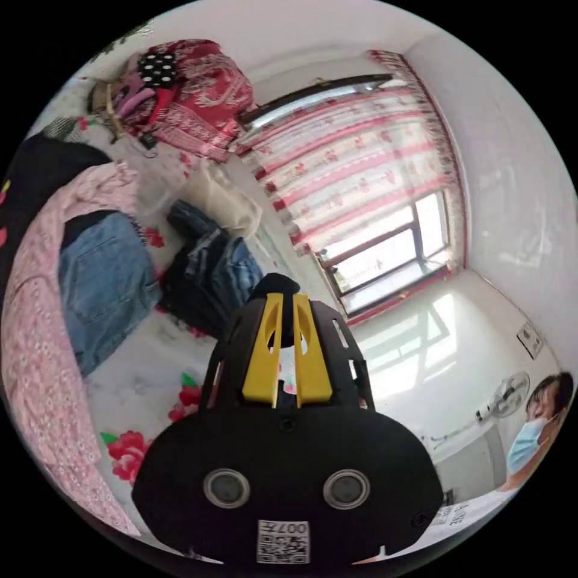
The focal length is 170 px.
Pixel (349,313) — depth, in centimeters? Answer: 229.7 cm.
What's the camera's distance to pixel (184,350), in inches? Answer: 15.7 in.
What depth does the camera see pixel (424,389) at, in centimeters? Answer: 127.4 cm.
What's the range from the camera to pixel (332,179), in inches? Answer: 53.3 in.
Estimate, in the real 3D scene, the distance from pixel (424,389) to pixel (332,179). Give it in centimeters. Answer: 234.7 cm.
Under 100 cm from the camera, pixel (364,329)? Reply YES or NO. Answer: NO.
